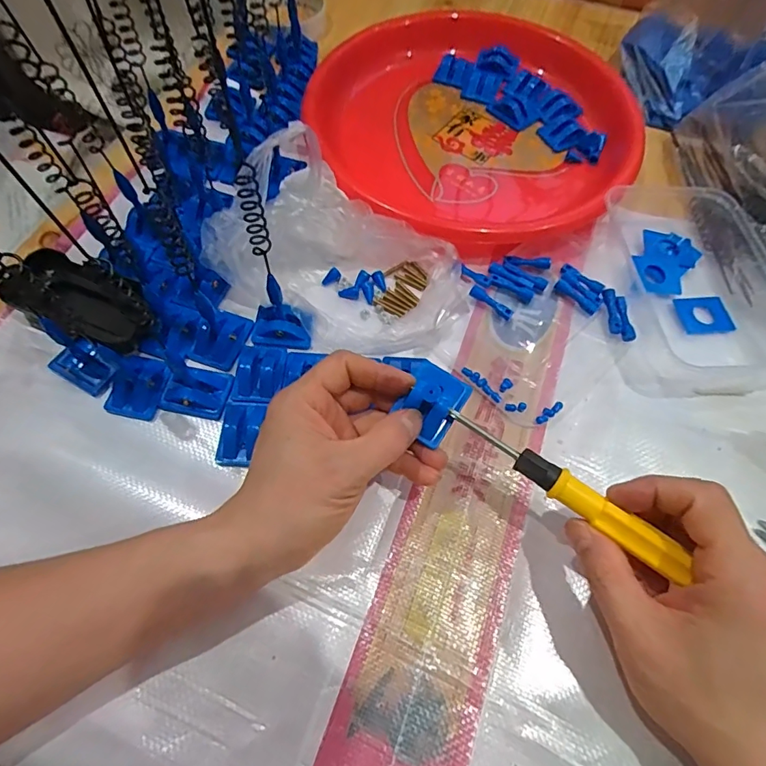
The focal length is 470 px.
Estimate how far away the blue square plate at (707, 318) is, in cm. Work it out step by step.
Edge pixels: (677, 317), (729, 314)
Actual size ≈ 4.1 cm
Size in pixels = sqrt((729 - 677)^2 + (317 - 314)^2) = 52 px
Distance = focal length * actual size / size in pixels = 470 * 4.1 / 52 = 37.1 cm
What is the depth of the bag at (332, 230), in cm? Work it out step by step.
Edge pixels: (250, 156), (453, 324)
Actual size ≈ 19.0 cm
Size in pixels = sqrt((453 - 250)^2 + (324 - 156)^2) = 264 px
Distance = focal length * actual size / size in pixels = 470 * 19.0 / 264 = 33.8 cm
